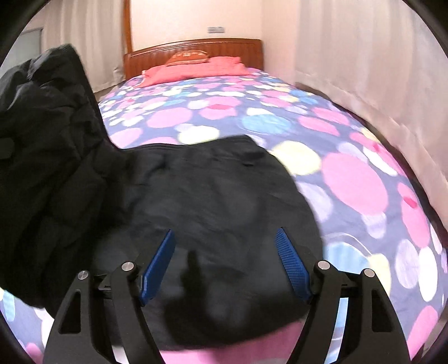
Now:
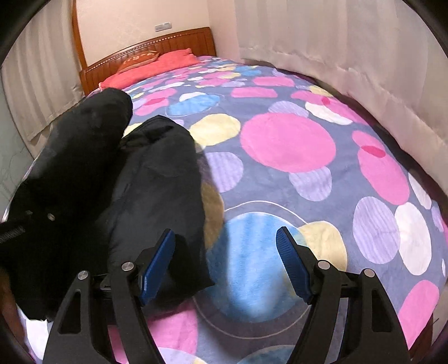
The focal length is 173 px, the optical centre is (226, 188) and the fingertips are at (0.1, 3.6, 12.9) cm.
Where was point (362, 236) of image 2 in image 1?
[400, 268]
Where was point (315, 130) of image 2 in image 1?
[373, 177]
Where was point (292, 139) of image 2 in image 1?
[359, 183]
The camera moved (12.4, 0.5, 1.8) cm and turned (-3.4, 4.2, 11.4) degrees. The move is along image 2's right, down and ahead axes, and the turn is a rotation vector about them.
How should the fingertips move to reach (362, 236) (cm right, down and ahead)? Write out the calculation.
Match in image 1: (400, 268)
Lens distortion: too large to triangulate
Depth by eye: about 14.6 cm
Right of the camera: about 15.6 cm
Down from the camera: about 5.6 cm
Offset = (right, down, depth) - fingertips = (15.6, 5.6, 14.6) - (0.1, 3.6, 12.9) = (15.5, 2.0, 1.7) cm
Is that point where the fingertips would close? no
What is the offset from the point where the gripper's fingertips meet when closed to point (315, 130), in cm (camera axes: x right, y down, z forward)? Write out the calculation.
Match in image 1: (373, 177)
Lens distortion: too large to triangulate
Depth by eye: about 26.8 cm
Right of the camera: about 15.9 cm
Down from the camera: about -10.4 cm
Offset = (right, down, depth) - fingertips = (15.9, -10.4, 26.8) - (0.1, 3.6, 12.9) = (15.8, -14.0, 13.9) cm
Is that point where the fingertips would close? no
